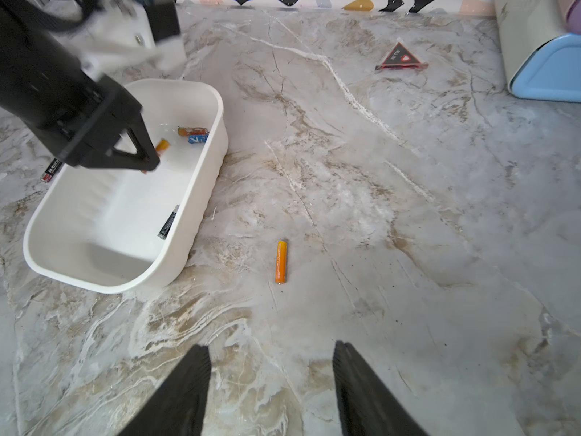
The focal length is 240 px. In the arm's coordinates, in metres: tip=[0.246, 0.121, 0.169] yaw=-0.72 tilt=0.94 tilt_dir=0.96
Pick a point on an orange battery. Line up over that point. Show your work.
Orange battery: pixel (281, 264)
Going straight down, the gripper lands at: (297, 352)
Gap right in the image ~ -0.014 m
Gap up in the image ~ 0.078 m
Image right, in the arm's axes = (cos(yaw), sin(yaw)) = (cos(-0.72), sin(-0.72)) = (0.752, -0.659)
Image up, in the arm's axes = (-sin(yaw), cos(yaw)) = (0.659, 0.752)
Move = gap right * image right + gap up * image up = -0.014 * (0.752, -0.659) + 0.078 * (0.659, 0.752) = (0.041, 0.068) m
Target = tip + move = (0.246, 0.121) + (0.041, 0.068) = (0.287, 0.189) m
Distance to move = sqrt(0.041**2 + 0.068**2) = 0.079 m
Lined up already (within 0.02 m)? 0.079 >= 0.02, so no
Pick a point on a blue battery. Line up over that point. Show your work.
Blue battery: pixel (194, 138)
Going straight down, the gripper lands at: (297, 352)
Gap right in the image ~ -0.134 m
Gap up in the image ~ 0.248 m
Image right, in the arm's axes = (cos(yaw), sin(yaw)) = (cos(-0.72), sin(-0.72)) = (0.752, -0.659)
Image up, in the arm's axes = (-sin(yaw), cos(yaw)) = (0.659, 0.752)
Move = gap right * image right + gap up * image up = -0.134 * (0.752, -0.659) + 0.248 * (0.659, 0.752) = (0.063, 0.275) m
Target = tip + move = (0.246, 0.121) + (0.063, 0.275) = (0.309, 0.396) m
Distance to move = sqrt(0.063**2 + 0.275**2) = 0.282 m
Lined up already (within 0.02 m)? 0.282 >= 0.02, so no
